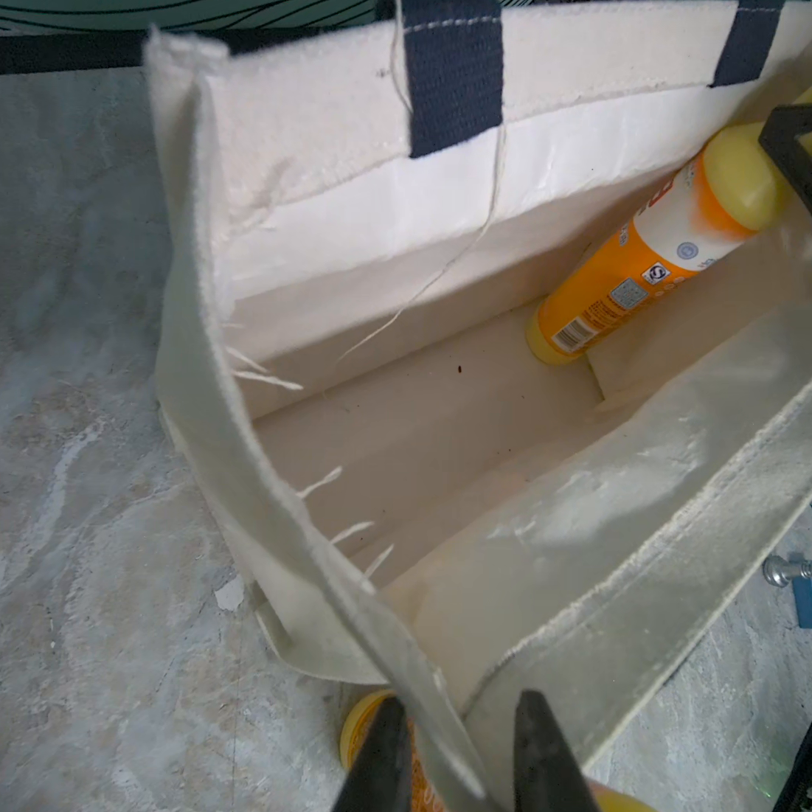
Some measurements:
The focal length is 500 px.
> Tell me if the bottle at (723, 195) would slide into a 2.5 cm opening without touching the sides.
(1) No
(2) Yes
(1) No
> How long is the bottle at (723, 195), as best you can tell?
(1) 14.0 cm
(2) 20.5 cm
(2) 20.5 cm
